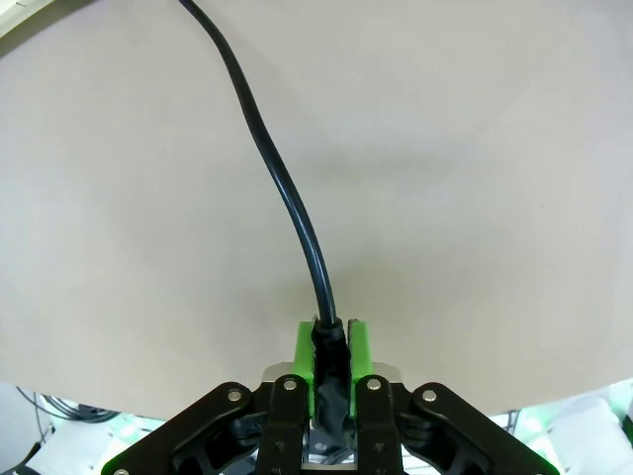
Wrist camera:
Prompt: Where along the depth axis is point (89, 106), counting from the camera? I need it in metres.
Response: 0.244 metres

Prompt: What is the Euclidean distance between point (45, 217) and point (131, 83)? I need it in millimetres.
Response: 153 millimetres

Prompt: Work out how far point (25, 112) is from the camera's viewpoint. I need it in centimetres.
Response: 25.0 centimetres

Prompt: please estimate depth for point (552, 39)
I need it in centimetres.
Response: 20.0 centimetres

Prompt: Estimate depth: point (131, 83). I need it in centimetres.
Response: 23.7 centimetres

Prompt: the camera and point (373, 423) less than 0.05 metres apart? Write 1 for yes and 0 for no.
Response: 0

